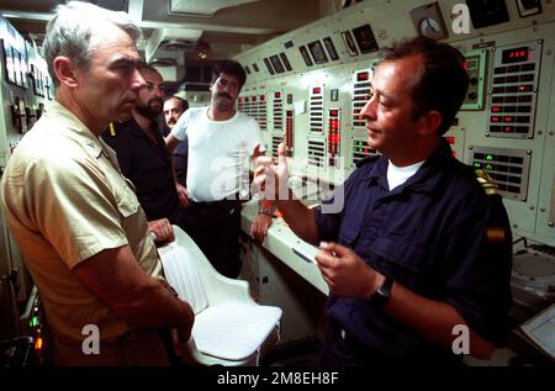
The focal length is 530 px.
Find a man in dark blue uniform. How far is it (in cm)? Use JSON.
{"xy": [408, 228], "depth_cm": 142.9}
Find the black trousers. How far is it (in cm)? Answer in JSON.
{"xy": [216, 232], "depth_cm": 276.4}
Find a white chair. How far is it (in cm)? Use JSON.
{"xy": [217, 307], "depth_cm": 220.5}
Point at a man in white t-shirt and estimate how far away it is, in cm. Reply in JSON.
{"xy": [220, 169], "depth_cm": 271.6}
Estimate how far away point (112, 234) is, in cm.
138.2
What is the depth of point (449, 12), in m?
1.898
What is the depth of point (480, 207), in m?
1.364
